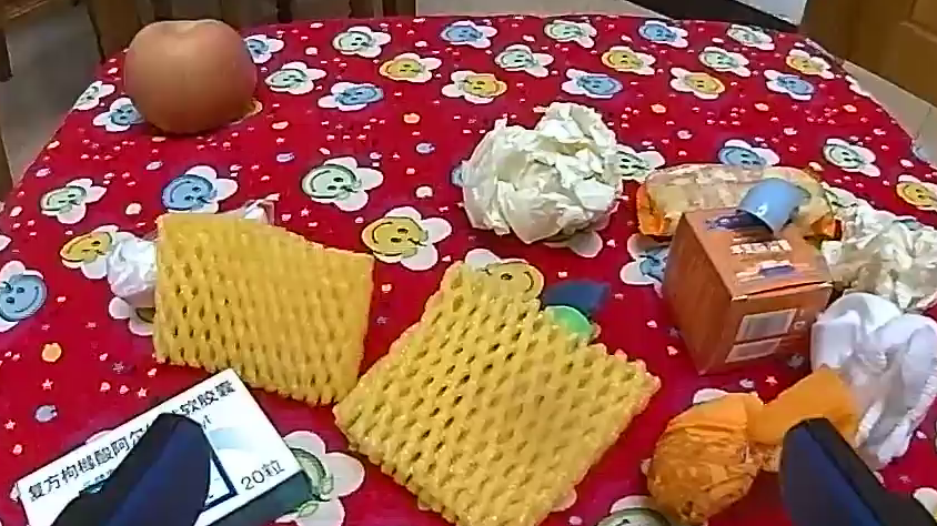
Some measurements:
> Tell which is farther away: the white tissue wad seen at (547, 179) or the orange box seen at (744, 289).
The white tissue wad.
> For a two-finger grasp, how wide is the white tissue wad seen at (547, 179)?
0.068 metres.
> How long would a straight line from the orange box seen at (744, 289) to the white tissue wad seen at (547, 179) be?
0.094 metres.
